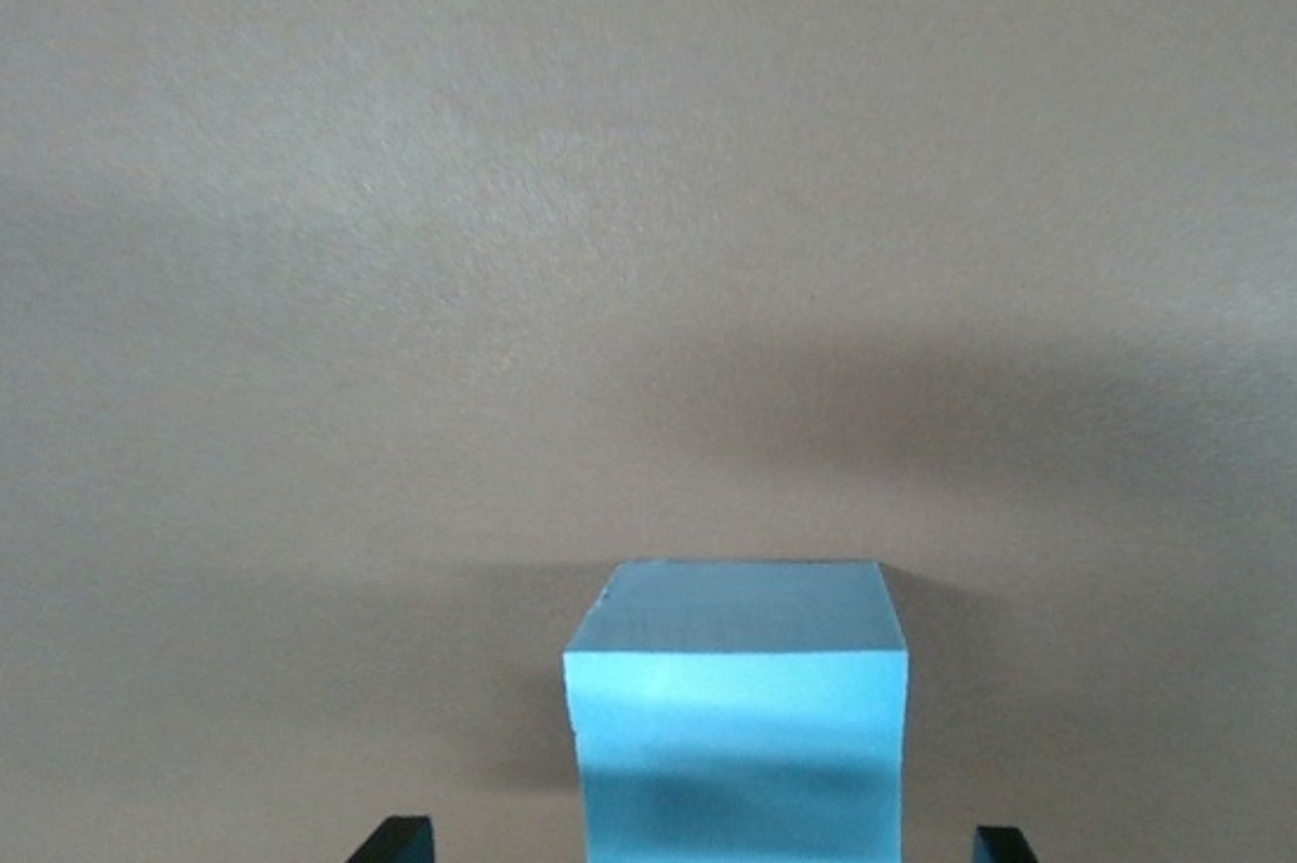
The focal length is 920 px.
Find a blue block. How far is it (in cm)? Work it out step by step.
Pixel: (736, 689)
Edges: (578, 752), (902, 752)
Span in the image = 902 - 578 = 324 px
True span ≈ 5.3 cm
Distance from the camera = focal length * true span / span in the image = 920 * 5.3 / 324 = 15.0 cm
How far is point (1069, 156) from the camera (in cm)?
18.3
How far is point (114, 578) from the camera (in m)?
0.207
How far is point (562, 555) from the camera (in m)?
0.205
